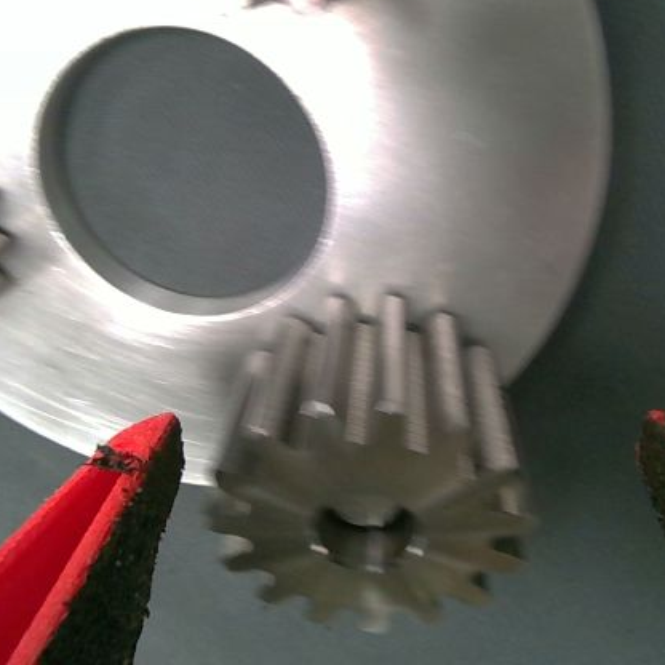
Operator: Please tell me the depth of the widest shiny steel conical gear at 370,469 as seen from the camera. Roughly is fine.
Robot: Estimated at 0.09 m.
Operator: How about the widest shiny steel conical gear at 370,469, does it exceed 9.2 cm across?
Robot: No
